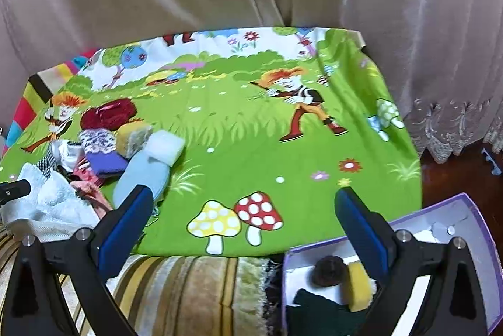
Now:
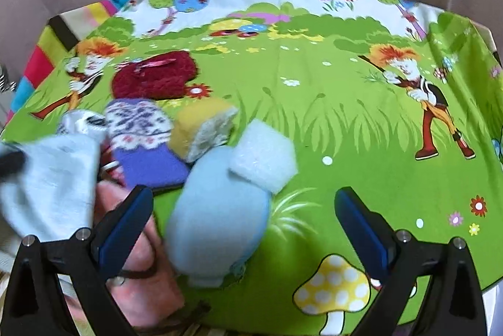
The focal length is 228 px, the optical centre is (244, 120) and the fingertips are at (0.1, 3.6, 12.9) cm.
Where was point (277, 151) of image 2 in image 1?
[171, 141]
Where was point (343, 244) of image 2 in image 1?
[217, 194]
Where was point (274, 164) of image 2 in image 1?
[167, 148]
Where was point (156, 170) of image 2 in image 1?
[110, 163]
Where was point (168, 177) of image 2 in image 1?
[116, 166]
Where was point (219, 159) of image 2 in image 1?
[144, 153]
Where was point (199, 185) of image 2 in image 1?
[132, 167]
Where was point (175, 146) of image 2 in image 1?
[119, 149]
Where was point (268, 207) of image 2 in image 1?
[167, 174]
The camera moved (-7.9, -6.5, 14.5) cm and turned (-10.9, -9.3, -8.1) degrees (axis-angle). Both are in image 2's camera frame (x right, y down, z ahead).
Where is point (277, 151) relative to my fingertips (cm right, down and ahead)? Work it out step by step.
Match in image 1: (171, 141)
Lens distortion: too large to triangulate
Estimated depth ≈ 17.4 cm
Right of the camera = (x - centre x) · depth / focal length = (277 - 244) · 17.4 / 228 = 2.5 cm
Down from the camera = (y - centre y) · depth / focal length = (151 - 120) · 17.4 / 228 = 2.4 cm
Offset = (right, down, depth) - fingertips = (2.5, 2.4, 17.4) - (0.1, 3.6, 12.9) = (2.4, -1.2, 4.5) cm
Between the fingers? no
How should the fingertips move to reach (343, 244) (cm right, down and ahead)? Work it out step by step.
Match in image 1: (217, 194)
Lens distortion: too large to triangulate
Estimated depth ≈ 15.7 cm
Right of the camera ≈ 8.4 cm
Down from the camera ≈ 10.4 cm
Offset = (right, down, depth) - fingertips = (8.4, 10.4, 15.7) - (0.1, 3.6, 12.9) = (8.3, 6.8, 2.8) cm
Between the fingers? no
